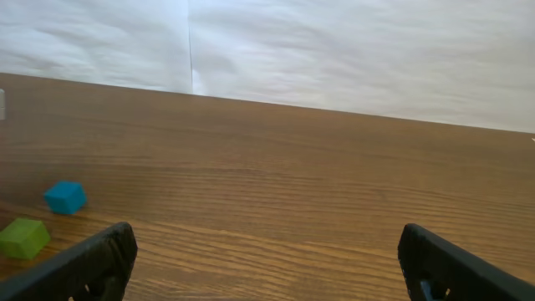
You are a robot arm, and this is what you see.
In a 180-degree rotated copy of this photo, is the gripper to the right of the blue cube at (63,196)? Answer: no
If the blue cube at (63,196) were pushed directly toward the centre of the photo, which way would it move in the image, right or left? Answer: right
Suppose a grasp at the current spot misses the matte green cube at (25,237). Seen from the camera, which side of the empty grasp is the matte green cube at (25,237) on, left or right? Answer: left
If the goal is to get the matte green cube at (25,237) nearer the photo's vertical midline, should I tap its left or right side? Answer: left
